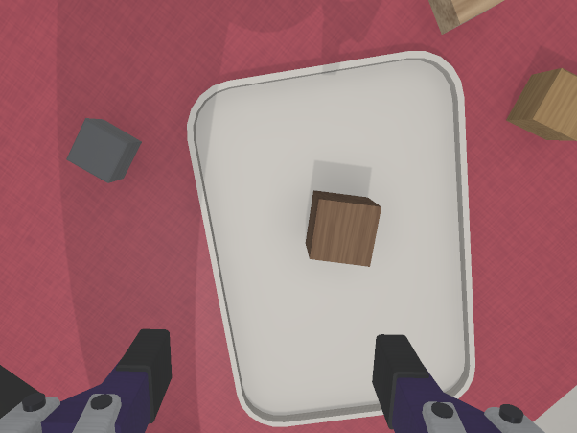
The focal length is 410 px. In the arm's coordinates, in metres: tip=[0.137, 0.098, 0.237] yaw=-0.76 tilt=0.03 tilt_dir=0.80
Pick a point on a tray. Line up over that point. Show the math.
Tray: pixel (264, 216)
Where the gripper would land: (274, 221)
Offset right in the image ≈ -0.009 m
Offset up in the image ≈ 0.004 m
Image right, in the arm's axes = (cos(yaw), sin(yaw)) = (cos(-0.76), sin(-0.76)) = (0.725, -0.689)
Image up, in the arm's axes = (-sin(yaw), cos(yaw)) = (0.689, 0.725)
Move = offset right × image right + offset up × image up = -0.009 × (0.725, -0.689) + 0.004 × (0.689, 0.725) = (-0.004, 0.009) m
New position = tip + move = (0.137, 0.098) + (-0.004, 0.009) = (0.133, 0.107) m
Distance to move = √((-0.004)² + 0.009²) = 0.010 m
Lined up before moving (within 0.02 m)? 0.010 < 0.02, so yes
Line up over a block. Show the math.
Block: pixel (342, 228)
Where the gripper would land: (274, 221)
Offset right in the image ≈ 0.046 m
Offset up in the image ≈ 0.005 m
Image right, in the arm's axes = (cos(yaw), sin(yaw)) = (cos(-0.76), sin(-0.76)) = (0.725, -0.689)
Image up, in the arm's axes = (-sin(yaw), cos(yaw)) = (0.689, 0.725)
Move = offset right × image right + offset up × image up = 0.046 × (0.725, -0.689) + 0.005 × (0.689, 0.725) = (0.037, -0.028) m
New position = tip + move = (0.137, 0.098) + (0.037, -0.028) = (0.174, 0.070) m
Distance to move = √(0.037² + (-0.028)²) = 0.046 m
Lined up before moving (within 0.02 m)? 0.046 ≥ 0.02, so no
